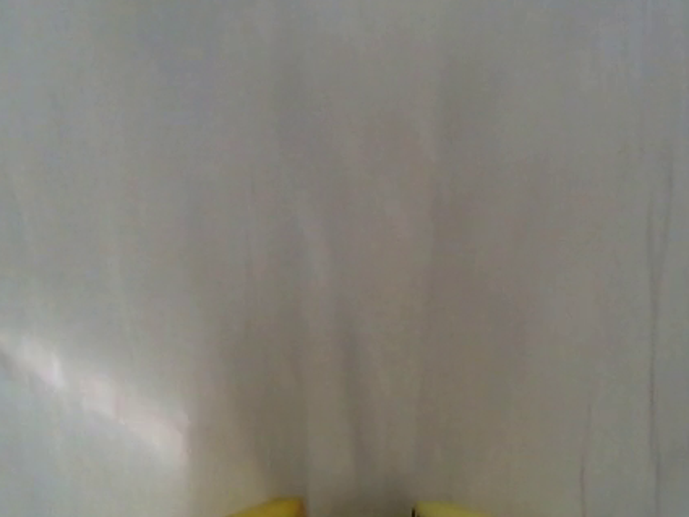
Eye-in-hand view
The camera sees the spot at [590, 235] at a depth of 3.2 inches.
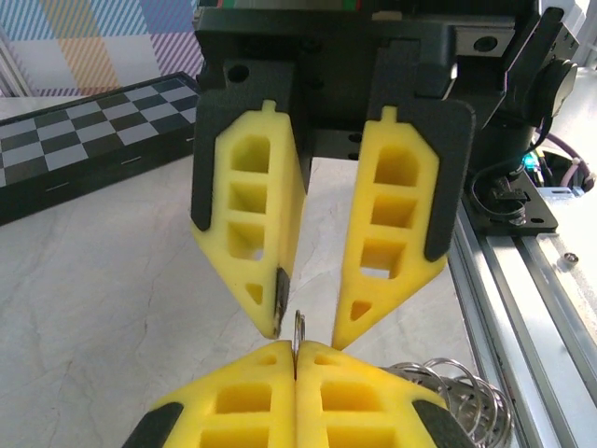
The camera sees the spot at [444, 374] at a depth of 9.2 inches.
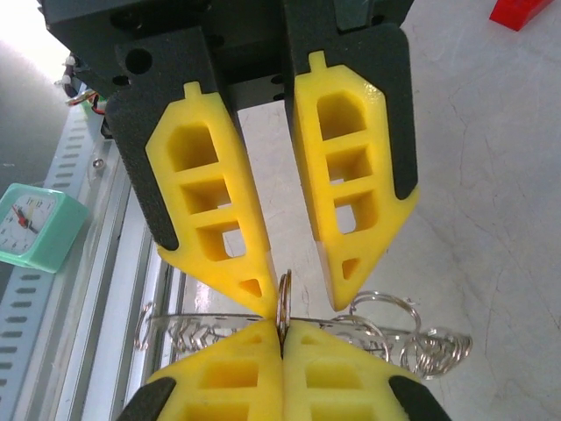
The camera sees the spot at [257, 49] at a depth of 3.8 inches.
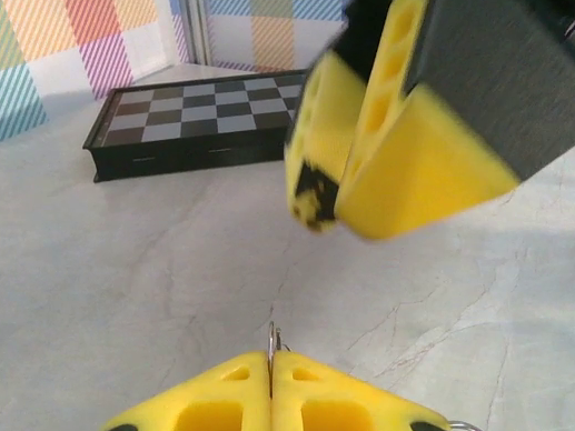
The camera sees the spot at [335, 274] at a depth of 13.0 inches.
